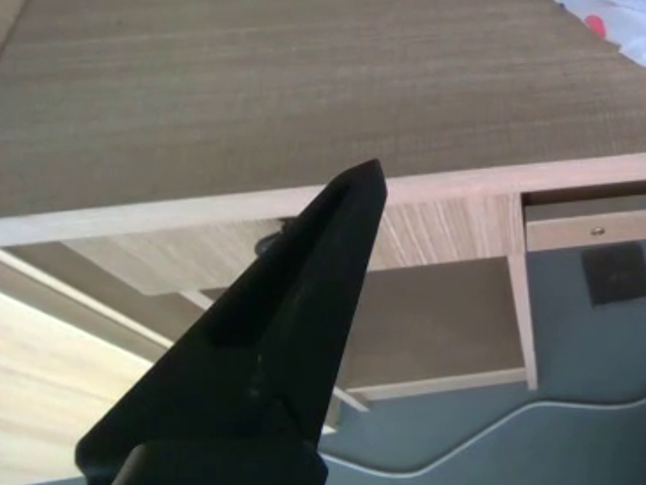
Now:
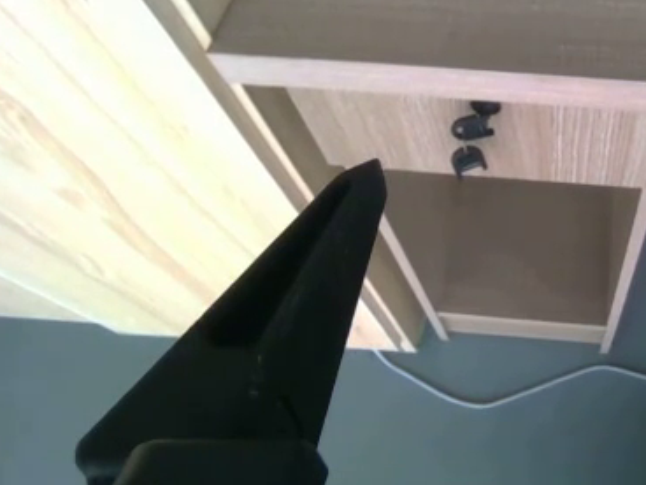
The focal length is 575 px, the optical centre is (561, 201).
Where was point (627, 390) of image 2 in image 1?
[563, 423]
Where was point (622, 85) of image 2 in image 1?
[426, 179]
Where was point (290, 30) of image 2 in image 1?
[28, 180]
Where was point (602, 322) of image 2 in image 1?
[520, 364]
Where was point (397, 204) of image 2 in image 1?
hidden
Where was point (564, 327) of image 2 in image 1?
[483, 377]
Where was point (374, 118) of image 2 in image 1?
[173, 248]
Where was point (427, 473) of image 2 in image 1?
out of view
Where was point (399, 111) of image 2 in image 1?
[198, 237]
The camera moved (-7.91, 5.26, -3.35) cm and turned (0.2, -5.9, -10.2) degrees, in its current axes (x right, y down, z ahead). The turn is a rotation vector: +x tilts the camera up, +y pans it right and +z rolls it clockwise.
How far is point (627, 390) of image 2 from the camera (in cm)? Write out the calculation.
Same point in image 1: (563, 423)
Lens distortion: small
Corrected for the turn = (563, 423) rotated by (-0.2, 5.9, 10.2) degrees = (582, 428)
Disparity in x = 582 − 627 = -45 px
Pixels from centre = 582 − 561 = 21 px
Depth = (focal length × move right − pixels from centre × move ahead) ÷ disparity = (575 × (-7.91) − 21 × (-3.35)) ÷ (-45) = (-4548.25 − (-70.35)) ÷ (-45) = -4477.9 ÷ (-45) = 99.5 cm
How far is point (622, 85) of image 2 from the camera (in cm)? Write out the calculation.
Same point in image 1: (426, 179)
Lens distortion: small
Corrected for the turn = (426, 179) rotated by (-0.2, 5.9, 10.2) degrees = (493, 163)
Disparity in x = 493 − 622 = -129 px
Pixels from centre = 493 − 561 = -68 px
Depth = (focal length × move right − pixels from centre × move ahead) ÷ disparity = (575 × (-7.91) − (-68) × (-3.35)) ÷ (-129) = (-4548.25 − 227.8) ÷ (-129) = -4776.05 ÷ (-129) = 37.0 cm
